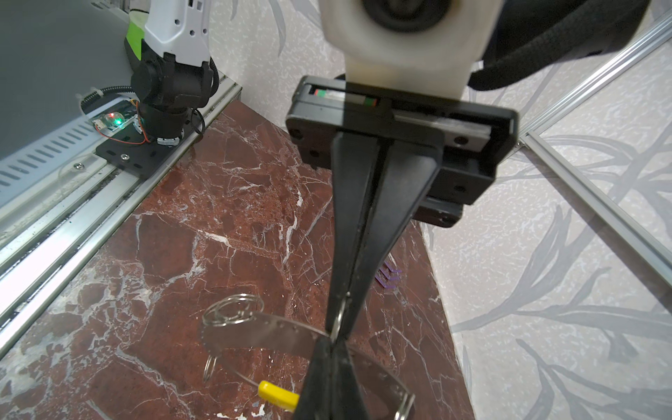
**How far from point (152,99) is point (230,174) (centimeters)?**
16.4

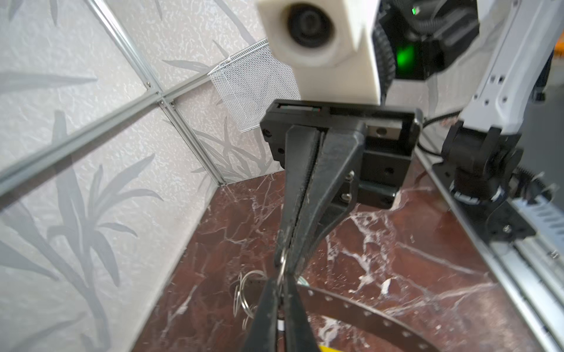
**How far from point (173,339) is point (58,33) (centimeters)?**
72.4

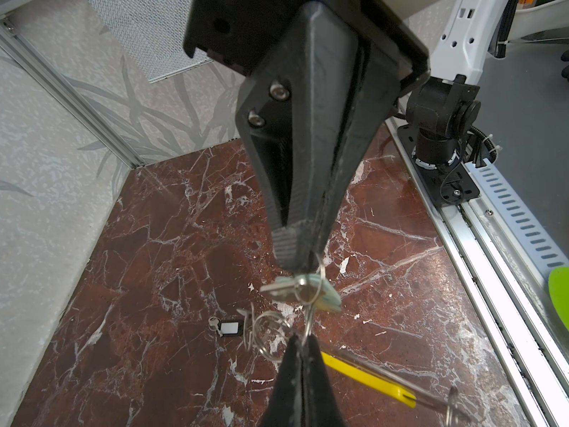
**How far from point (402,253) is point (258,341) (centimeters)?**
24.7

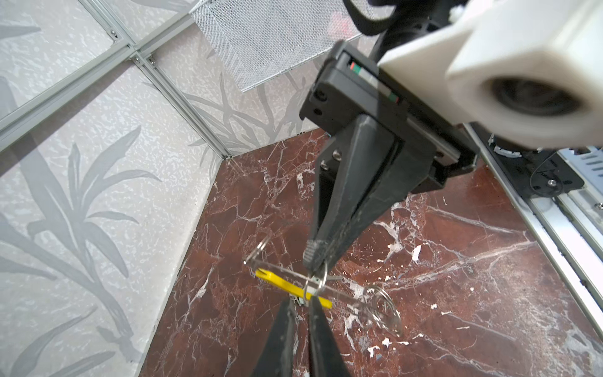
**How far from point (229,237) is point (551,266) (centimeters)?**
57.5

